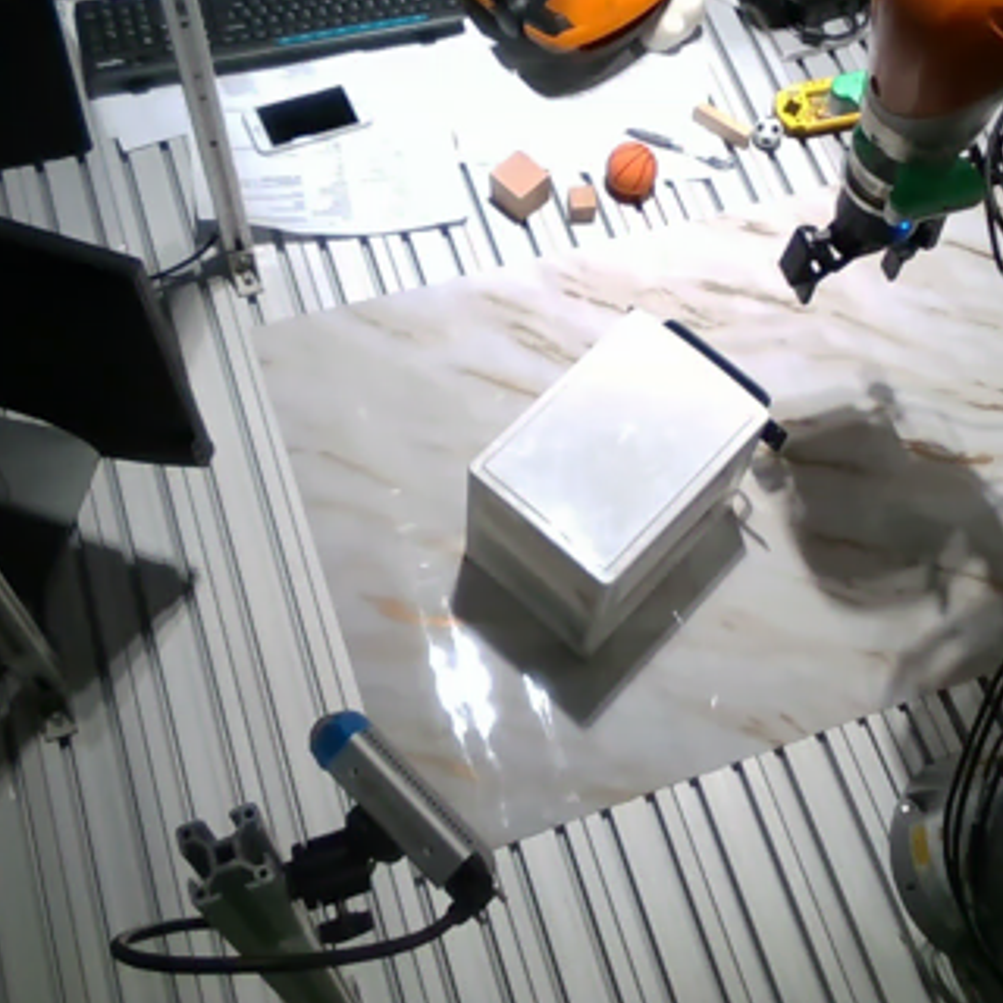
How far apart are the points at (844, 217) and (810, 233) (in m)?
0.03
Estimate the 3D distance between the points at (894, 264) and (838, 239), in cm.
11.2
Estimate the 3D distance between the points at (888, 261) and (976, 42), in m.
0.39
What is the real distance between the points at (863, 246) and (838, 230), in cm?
2.6
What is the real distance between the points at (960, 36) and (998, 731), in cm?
48.7
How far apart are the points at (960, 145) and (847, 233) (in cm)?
16.4
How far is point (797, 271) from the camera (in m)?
1.26
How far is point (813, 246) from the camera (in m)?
1.23
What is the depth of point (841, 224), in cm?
123.3
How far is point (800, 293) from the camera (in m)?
1.31
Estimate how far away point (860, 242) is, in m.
1.25
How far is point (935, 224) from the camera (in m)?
1.27
